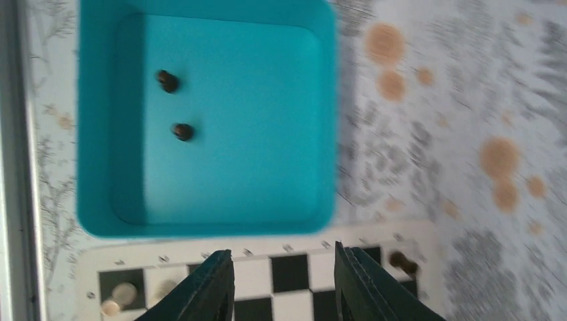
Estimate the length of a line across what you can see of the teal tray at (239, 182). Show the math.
Physical size ≈ 19.2 cm
Edge pixels: (77, 119), (335, 119)
Size in pixels = 335 − 77 = 258 px
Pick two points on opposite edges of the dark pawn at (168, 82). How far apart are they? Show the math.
Physical size ≈ 2.1 cm
Edge pixels: (158, 72), (176, 89)
Size in pixels = √((176 − 158)² + (89 − 72)²) = 25 px
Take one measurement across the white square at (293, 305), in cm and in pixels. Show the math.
Physical size ≈ 3.8 cm
Edge pixels: (272, 305), (312, 305)
Size in pixels = 312 − 272 = 40 px
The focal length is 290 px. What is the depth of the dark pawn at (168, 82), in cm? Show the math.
Distance from the camera = focal length × physical size / size in pixels = 290 × 2.1 / 25 = 24.4 cm
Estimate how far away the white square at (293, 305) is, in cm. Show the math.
Distance from the camera = focal length × physical size / size in pixels = 290 × 3.8 / 40 = 27.6 cm
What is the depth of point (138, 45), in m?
0.249
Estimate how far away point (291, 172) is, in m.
0.268
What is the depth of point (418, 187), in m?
0.288
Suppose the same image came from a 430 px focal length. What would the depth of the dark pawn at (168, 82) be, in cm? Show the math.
Distance from the camera = focal length × physical size / size in pixels = 430 × 2.1 / 25 = 36.1 cm
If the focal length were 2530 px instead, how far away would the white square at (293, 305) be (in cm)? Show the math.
Distance from the camera = focal length × physical size / size in pixels = 2530 × 3.8 / 40 = 240.3 cm
